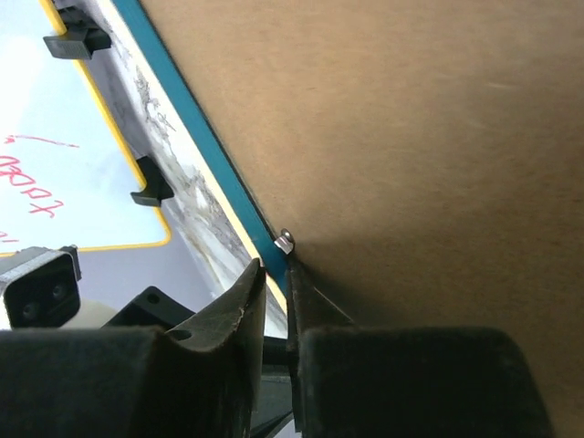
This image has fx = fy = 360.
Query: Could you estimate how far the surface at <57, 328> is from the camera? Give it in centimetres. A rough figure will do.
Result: About 19 centimeters
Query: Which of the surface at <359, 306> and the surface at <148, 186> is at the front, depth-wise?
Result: The surface at <359, 306>
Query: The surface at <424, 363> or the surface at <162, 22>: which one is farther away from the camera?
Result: The surface at <162, 22>
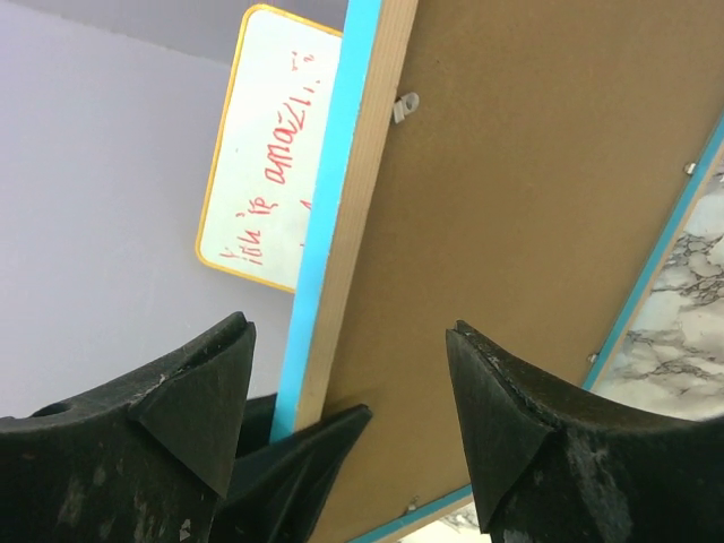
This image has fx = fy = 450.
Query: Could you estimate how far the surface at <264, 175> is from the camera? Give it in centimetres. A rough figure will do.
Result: About 59 centimeters
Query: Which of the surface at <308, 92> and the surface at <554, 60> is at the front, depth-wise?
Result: The surface at <554, 60>
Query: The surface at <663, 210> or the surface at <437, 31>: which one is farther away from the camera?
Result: The surface at <663, 210>
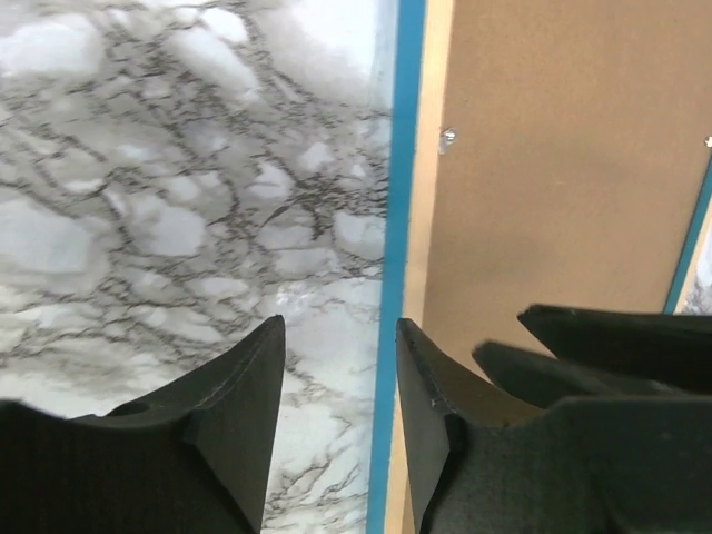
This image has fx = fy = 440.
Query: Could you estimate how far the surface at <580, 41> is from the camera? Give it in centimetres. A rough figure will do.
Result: About 24 centimeters
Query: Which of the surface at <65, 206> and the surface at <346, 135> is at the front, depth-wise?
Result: The surface at <65, 206>
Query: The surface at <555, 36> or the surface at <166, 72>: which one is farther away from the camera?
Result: The surface at <555, 36>
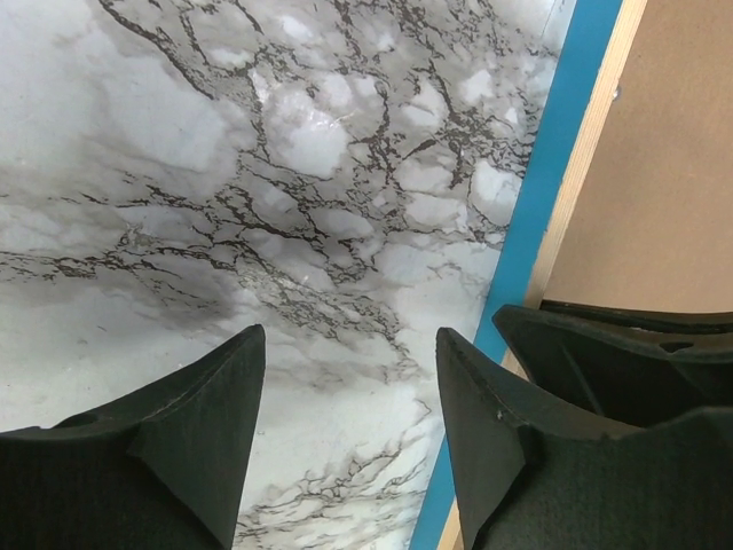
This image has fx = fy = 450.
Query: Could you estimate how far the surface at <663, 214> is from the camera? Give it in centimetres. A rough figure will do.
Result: About 26 centimeters
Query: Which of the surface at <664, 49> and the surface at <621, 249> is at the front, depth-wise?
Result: The surface at <664, 49>
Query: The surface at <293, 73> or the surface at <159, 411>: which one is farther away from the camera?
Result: The surface at <293, 73>
